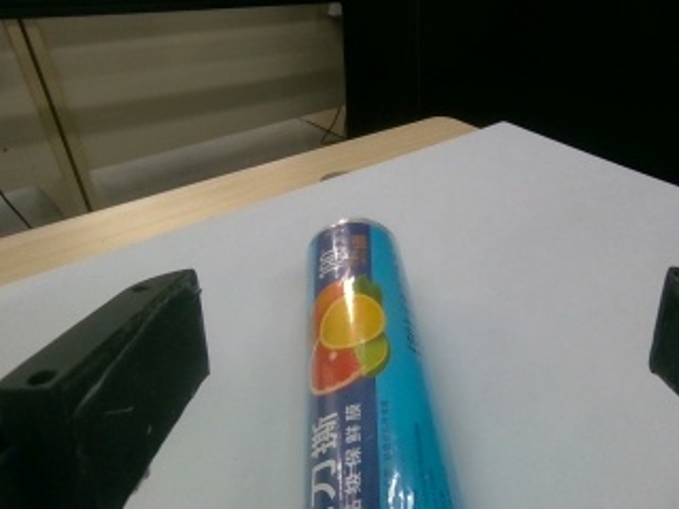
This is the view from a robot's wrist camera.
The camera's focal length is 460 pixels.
Locate a tube with one point.
(372, 372)
What is the distance between the camera and the surface at (389, 111)? Measure in feet. Roughly is fine. Reply in plain English.
The surface at (389, 111) has a depth from the camera of 4 feet.
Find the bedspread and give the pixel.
I'd need a view that shows the bedspread, and this one doesn't.
